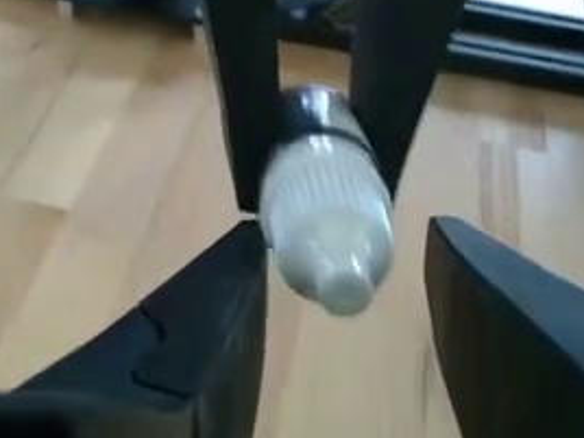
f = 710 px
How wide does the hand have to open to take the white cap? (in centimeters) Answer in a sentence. The span of the white cap from edge to edge is 1.7 cm.
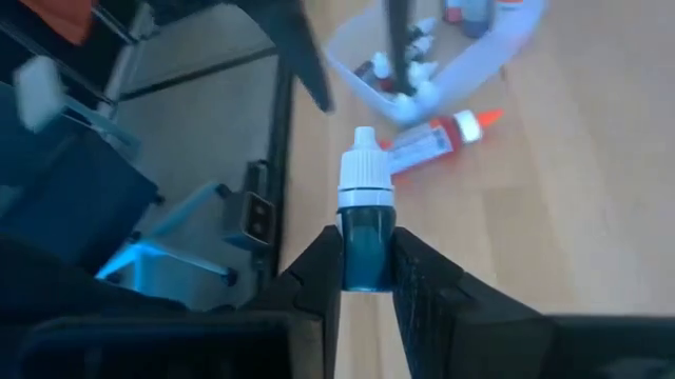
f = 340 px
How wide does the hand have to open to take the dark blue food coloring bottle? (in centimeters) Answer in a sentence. The span of the dark blue food coloring bottle from edge to edge is 1.8 cm.
